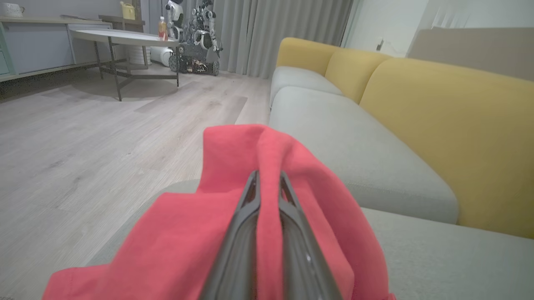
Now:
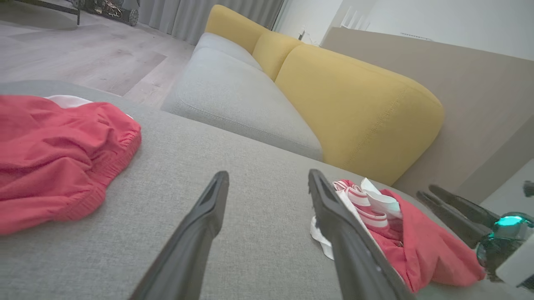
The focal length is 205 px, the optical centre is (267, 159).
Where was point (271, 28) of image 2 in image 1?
[339, 44]
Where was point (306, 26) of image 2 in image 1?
[385, 34]
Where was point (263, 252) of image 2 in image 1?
out of view
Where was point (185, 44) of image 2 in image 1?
[259, 80]
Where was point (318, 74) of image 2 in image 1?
[425, 95]
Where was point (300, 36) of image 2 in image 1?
[378, 47]
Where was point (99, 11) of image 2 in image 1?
[190, 69]
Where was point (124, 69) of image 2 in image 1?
[218, 120]
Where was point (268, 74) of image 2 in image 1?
[351, 98]
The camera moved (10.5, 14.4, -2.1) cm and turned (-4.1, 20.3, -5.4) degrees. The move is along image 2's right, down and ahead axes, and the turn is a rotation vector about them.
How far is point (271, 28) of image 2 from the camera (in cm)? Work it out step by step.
Same point in image 1: (339, 44)
Lens distortion: small
With the camera's turn undone = (339, 44) rotated by (4.1, -20.3, 5.4) degrees = (276, 36)
Disparity in y = 36 − 28 = 8 px, too small to triangulate
Estimated depth ≈ 326.8 cm
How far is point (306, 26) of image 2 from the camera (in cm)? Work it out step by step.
Same point in image 1: (385, 34)
Lens distortion: small
With the camera's turn undone = (385, 34) rotated by (4.1, -20.3, 5.4) degrees = (315, 39)
Disparity in y = 39 − 26 = 13 px
Pixels from centre = 39 − 159 = -120 px
Depth = (focal length × move down − pixels from centre × move ahead) / disparity = (205 × 14.4 − (-120) × (-2.1)) / 13 = (2952 − 252) / 13 = 2700 / 13 = 207.7 cm
